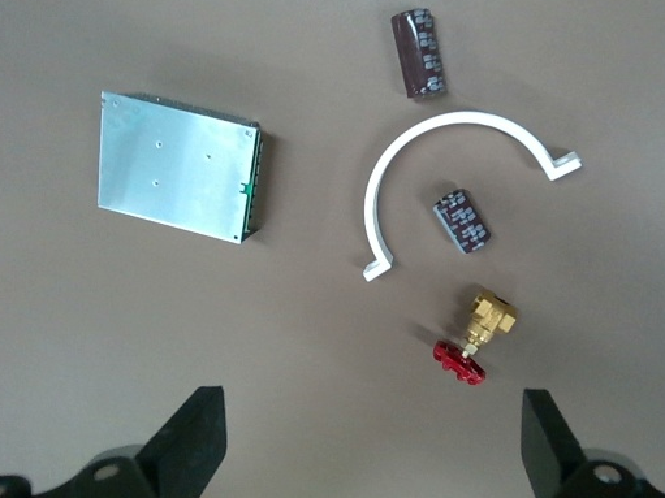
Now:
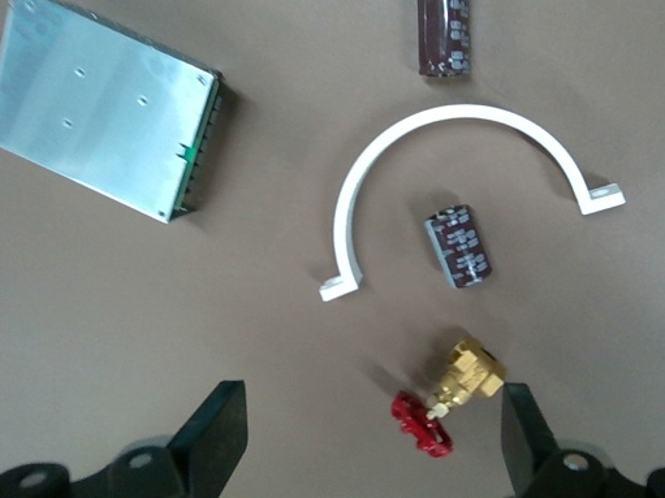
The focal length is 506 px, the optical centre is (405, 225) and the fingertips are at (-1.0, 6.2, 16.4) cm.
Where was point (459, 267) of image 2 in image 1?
[464, 237]
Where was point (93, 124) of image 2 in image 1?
[174, 180]
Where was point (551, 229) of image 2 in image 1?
[531, 195]
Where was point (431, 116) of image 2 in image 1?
[423, 127]
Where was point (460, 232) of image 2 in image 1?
[460, 210]
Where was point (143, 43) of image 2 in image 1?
[200, 114]
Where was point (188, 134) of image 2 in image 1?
[245, 175]
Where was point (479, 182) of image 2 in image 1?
[469, 169]
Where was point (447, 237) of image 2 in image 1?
[451, 216]
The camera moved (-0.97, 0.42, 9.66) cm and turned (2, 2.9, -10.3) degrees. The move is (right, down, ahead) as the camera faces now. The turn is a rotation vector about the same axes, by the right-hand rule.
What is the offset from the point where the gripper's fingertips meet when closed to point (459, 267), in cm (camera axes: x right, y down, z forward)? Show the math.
Match in image 1: (464, 237)
Lens distortion: small
Corrected for the turn = (464, 237) rotated by (-2, -2.9, 10.3) degrees = (434, 263)
Parallax in x = 434 - 459 = -25 px
Pixels from centre = 434 - 405 = 29 px
Depth = (focal length * move right - pixels from centre * move ahead) / parallax = (506 * (-0.97) - 29 * 9.66) / (-25) = (-490.82 - 280.14) / (-25) = -770.96 / (-25) = 30.8 cm
Right of the camera = (x - centre x) * depth / focal length = (459 - 405) * 30.8 / 506 = 3.3 cm
Down from the camera = (y - centre y) * depth / focal length = (267 - 225) * 30.8 / 506 = 2.6 cm
Offset = (right, down, depth) - fingertips = (3.3, 2.6, 30.8) - (-1.0, 6.2, 16.4) = (4.3, -3.6, 14.4) cm
Would closing now pinch that exact spot? no
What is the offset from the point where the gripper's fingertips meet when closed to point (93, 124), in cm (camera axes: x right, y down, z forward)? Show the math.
Match in image 1: (174, 180)
Lens distortion: small
Corrected for the turn = (174, 180) rotated by (-2, -2.9, 10.3) degrees = (154, 153)
Parallax in x = 154 - 93 = 61 px
Pixels from centre = 154 - 405 = -251 px
Depth = (focal length * move right - pixels from centre * move ahead) / parallax = (506 * (-0.97) - (-251) * 9.66) / 61 = (-490.82 - (-2424.66)) / 61 = 1933.84 / 61 = 31.7 cm
Right of the camera ~ -19.8 cm
Down from the camera ~ -6.4 cm
Offset = (right, down, depth) - fingertips = (-19.8, -6.4, 31.7) - (-1.0, 6.2, 16.4) = (-18.8, -12.6, 15.3) cm
Would closing now pinch that exact spot? no
